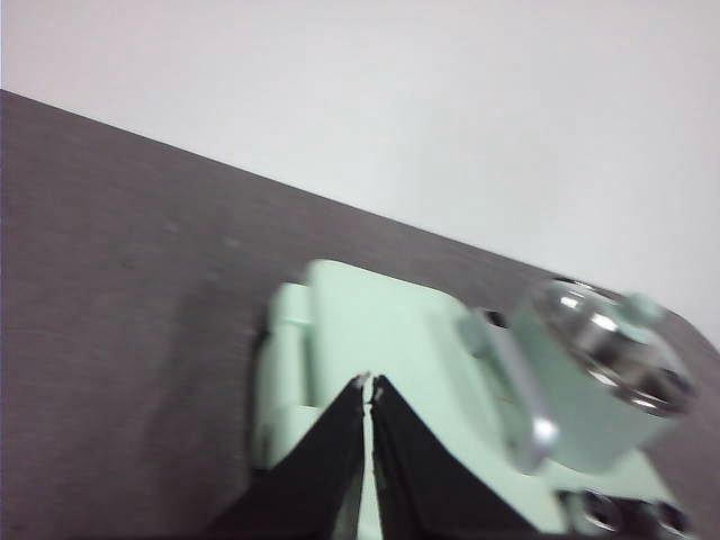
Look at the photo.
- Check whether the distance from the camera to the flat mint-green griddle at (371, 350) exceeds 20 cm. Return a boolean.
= true
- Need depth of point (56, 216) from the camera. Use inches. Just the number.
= 18.6
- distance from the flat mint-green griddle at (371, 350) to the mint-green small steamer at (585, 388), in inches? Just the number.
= 6.5
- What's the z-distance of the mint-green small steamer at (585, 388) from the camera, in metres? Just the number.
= 0.390
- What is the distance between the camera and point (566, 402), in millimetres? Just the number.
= 401
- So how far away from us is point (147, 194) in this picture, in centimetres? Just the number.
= 56.7
